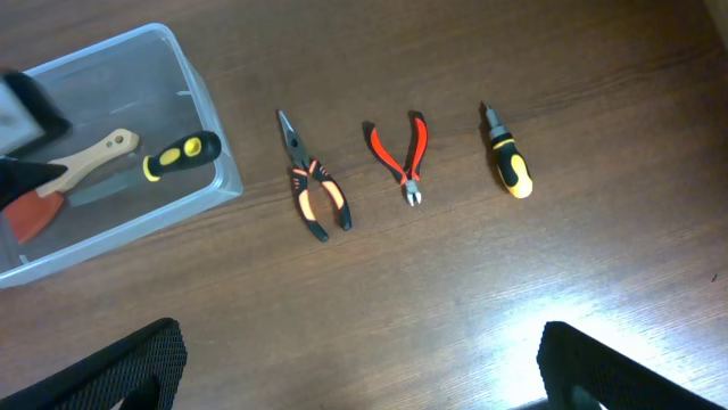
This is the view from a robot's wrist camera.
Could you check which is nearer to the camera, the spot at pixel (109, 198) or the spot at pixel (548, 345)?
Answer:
the spot at pixel (548, 345)
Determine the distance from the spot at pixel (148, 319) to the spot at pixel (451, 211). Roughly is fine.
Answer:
380 mm
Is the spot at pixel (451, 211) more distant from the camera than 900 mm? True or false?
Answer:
false
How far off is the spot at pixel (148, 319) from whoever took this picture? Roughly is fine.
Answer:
431 mm
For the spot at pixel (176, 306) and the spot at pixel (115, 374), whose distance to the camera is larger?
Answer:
the spot at pixel (176, 306)
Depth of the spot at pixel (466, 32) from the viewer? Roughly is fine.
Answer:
472 mm
